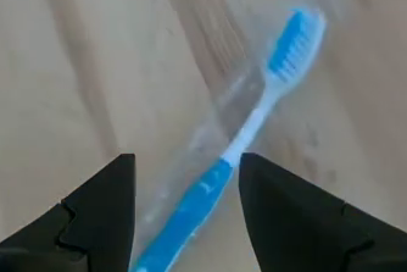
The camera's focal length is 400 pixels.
(1) The blue toothbrush @ (226, 168): lateral and vertical shift needed to align the TCP?
Solution: 1.9 cm to the right, 2.2 cm down
(2) How much further along its pointing direction must the tool tip go to reach the level of the blue toothbrush @ (226, 168)?
Solution: 3.8 cm
